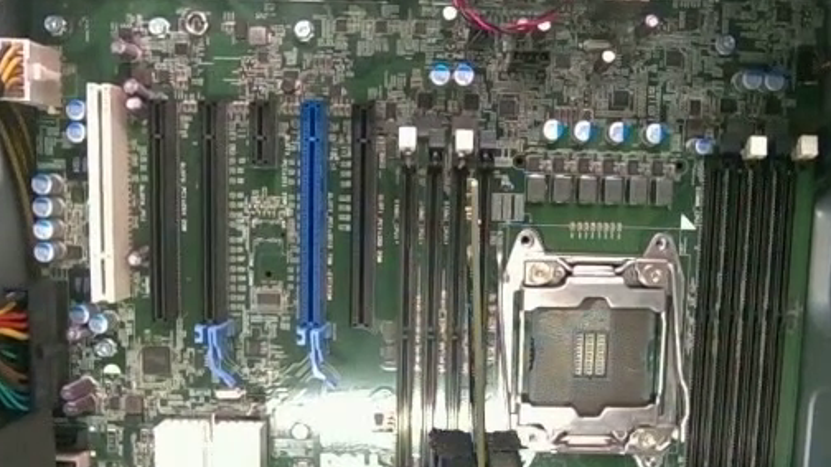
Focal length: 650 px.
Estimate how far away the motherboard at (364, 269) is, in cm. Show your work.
Physical size ≈ 30.8 cm
Edges: (69, 283), (807, 249)
Size in pixels = sqrt((807 - 69)^2 + (283 - 249)^2) = 739 px
Distance = focal length * physical size / size in pixels = 650 * 30.8 / 739 = 27.1 cm
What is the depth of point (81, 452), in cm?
27.5
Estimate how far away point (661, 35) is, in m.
0.264
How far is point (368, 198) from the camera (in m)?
0.263
